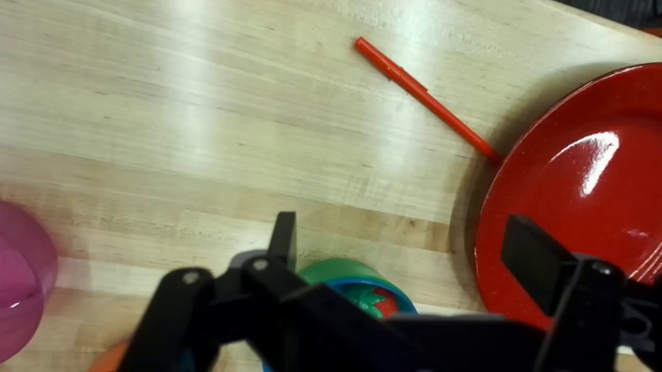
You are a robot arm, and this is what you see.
1. please estimate depth for the point at x=618, y=107
(A) 28.8cm
(B) 15.2cm
A
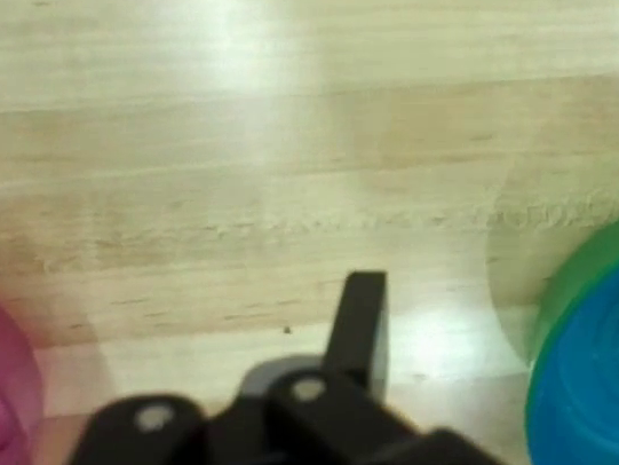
2. please estimate depth for the point at x=618, y=30
(A) 24.6cm
(B) 80.1cm
(C) 13.7cm
(D) 44.4cm
A
